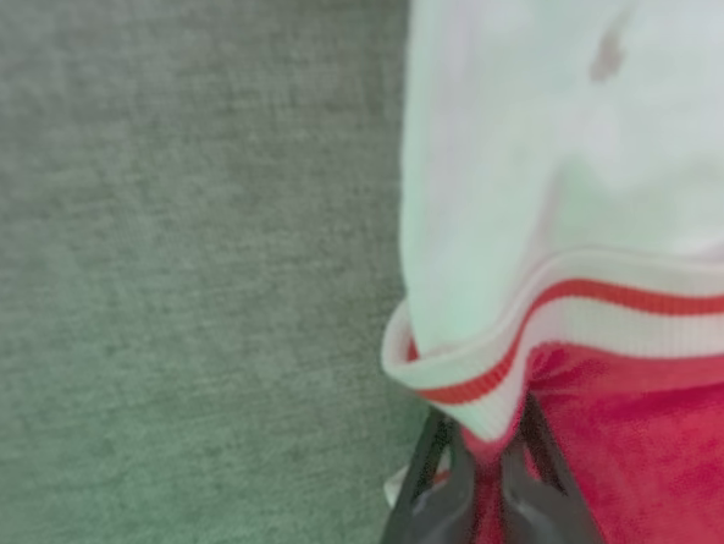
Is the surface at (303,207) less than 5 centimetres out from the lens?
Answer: Nope
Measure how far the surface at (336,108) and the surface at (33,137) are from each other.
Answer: About 4.4 centimetres, straight-line.
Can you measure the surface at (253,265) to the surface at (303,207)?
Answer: It comes to 1.2 centimetres.
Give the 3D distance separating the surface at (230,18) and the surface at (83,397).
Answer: That's roughly 6.3 centimetres.
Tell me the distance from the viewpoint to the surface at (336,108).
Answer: Its depth is about 9.3 centimetres.
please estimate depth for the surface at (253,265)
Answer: The depth is 9.9 centimetres.
